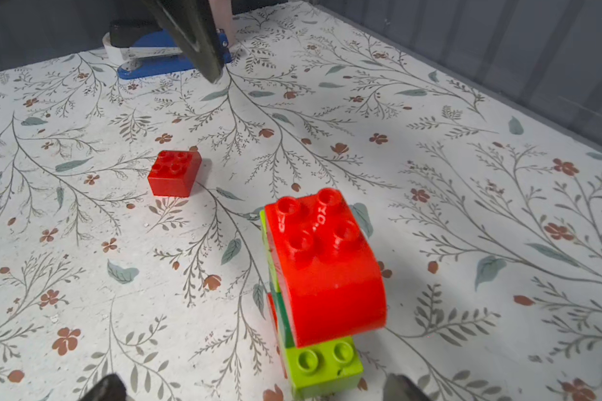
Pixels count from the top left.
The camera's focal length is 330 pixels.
Could you estimate how far the lime green brick at (324, 367) is from the camera? [inches]
Answer: From the lens, the lime green brick at (324, 367) is about 5.6 inches away.
Is the lime green brick at (324, 367) positioned to the left or right of the gripper in this frame?
Answer: In the photo, the lime green brick at (324, 367) is found to the right of the gripper.
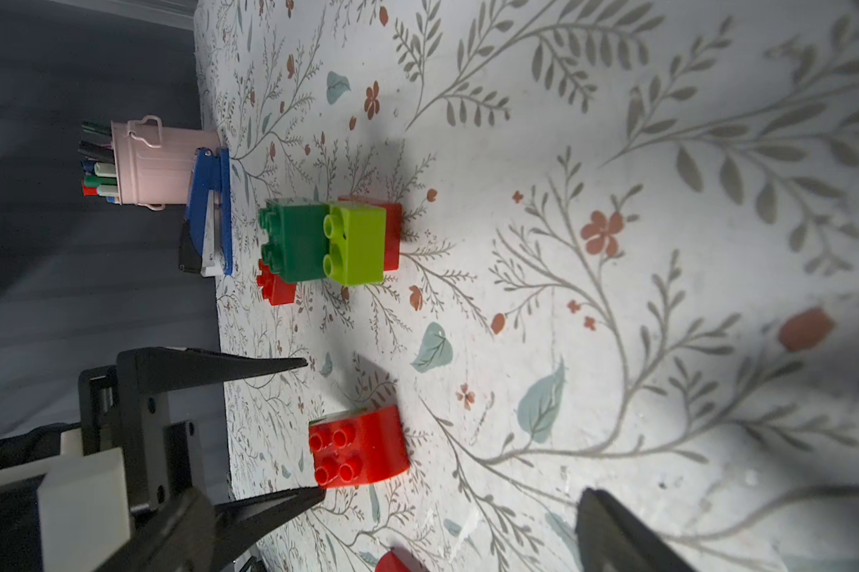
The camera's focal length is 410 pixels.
Could you estimate how far the lime green brick at (354, 221) is from the camera? [inches]
Answer: From the lens, the lime green brick at (354, 221) is about 6.7 inches away.
Is the lime green brick at (354, 221) positioned to the left or right of the gripper in this frame?
Answer: In the photo, the lime green brick at (354, 221) is found to the left of the gripper.
